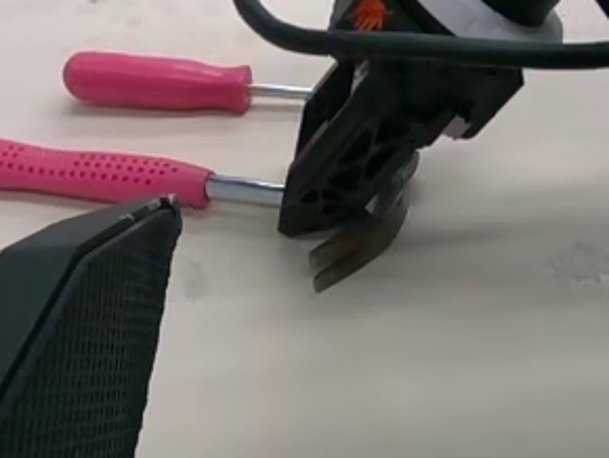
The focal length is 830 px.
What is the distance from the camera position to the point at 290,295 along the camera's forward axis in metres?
0.283

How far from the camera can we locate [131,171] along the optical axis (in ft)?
1.075

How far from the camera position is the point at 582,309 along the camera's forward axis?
0.264 meters

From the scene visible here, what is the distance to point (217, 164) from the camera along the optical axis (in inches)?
13.55

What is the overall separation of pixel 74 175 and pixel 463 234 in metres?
0.153

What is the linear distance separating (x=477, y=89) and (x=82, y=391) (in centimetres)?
19.7

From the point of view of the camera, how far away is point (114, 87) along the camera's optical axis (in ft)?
1.258

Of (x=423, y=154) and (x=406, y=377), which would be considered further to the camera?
(x=423, y=154)

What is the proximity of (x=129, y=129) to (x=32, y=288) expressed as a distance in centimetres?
30.8

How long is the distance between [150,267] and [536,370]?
0.181 metres

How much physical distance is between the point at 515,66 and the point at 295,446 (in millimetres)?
123

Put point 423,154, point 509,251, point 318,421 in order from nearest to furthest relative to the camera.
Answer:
point 318,421
point 509,251
point 423,154

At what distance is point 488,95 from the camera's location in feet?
0.834

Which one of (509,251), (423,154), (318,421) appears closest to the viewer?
(318,421)

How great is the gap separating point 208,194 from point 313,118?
0.058m

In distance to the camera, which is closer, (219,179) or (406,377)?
(406,377)

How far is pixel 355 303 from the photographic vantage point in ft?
0.908

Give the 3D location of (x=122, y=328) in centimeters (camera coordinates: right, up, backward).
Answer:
(-1.8, -1.0, -8.6)

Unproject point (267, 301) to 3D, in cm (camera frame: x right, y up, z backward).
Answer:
(-1.2, -2.4, -28.3)

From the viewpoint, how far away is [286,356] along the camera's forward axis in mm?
266

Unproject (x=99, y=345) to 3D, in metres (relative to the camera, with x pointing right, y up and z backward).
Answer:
(-0.019, -0.011, -0.080)

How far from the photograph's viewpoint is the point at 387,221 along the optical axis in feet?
0.981
